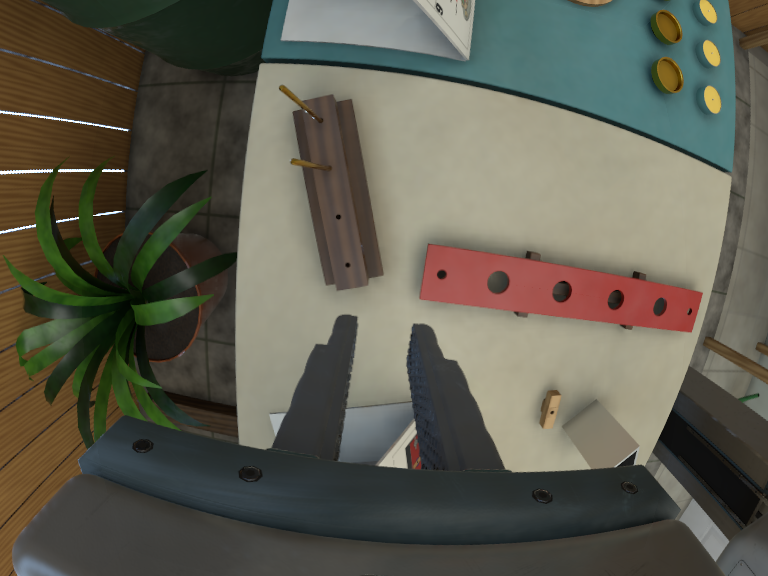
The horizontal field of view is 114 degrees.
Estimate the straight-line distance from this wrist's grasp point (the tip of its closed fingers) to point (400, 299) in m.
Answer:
0.196

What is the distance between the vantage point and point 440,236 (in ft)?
1.263

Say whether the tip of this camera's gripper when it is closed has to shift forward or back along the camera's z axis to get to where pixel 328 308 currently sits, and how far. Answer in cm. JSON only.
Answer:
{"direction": "forward", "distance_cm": 19.6}

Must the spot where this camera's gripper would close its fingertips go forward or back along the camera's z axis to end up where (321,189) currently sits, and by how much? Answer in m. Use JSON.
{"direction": "forward", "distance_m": 0.129}

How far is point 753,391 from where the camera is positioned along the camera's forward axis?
1.365 meters

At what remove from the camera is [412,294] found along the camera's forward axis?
0.400m

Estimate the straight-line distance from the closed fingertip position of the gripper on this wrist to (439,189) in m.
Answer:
0.217

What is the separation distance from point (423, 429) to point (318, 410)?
0.042 metres

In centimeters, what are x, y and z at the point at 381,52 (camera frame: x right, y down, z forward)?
(-0.3, -23.6, 33.7)

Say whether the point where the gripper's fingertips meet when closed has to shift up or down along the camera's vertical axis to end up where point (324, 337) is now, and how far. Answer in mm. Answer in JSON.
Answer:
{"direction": "down", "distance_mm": 25}

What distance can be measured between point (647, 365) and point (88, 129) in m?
1.449

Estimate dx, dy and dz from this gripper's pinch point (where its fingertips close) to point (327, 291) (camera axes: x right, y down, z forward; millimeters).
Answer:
(-58, -24, 191)

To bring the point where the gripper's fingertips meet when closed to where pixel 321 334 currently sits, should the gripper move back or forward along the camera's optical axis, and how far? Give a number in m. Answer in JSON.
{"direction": "forward", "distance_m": 0.203}

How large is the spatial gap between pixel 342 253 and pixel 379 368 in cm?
14.4

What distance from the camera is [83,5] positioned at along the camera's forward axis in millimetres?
381

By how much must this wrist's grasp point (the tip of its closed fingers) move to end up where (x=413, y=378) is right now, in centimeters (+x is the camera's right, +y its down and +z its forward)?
(1.4, 1.3, -3.6)

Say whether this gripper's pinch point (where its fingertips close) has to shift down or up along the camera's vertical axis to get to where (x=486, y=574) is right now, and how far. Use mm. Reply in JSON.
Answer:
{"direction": "down", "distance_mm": 16}

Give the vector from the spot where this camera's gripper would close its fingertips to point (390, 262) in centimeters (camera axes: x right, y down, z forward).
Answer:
(0.7, -5.4, 18.5)

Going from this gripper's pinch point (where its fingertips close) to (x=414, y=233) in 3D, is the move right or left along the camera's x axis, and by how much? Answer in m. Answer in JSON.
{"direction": "right", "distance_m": 0.031}

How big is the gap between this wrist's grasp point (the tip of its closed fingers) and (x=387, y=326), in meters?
0.202
